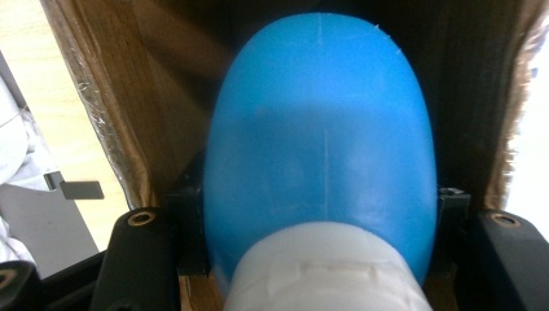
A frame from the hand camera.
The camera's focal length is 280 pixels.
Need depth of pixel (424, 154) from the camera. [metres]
0.071 metres
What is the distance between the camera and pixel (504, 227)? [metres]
0.066 metres
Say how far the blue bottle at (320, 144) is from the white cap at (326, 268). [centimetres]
2.7 centimetres
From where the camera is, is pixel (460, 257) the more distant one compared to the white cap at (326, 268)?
Yes
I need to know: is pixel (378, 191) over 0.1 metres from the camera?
No
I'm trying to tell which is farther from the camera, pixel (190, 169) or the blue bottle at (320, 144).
Pixel (190, 169)
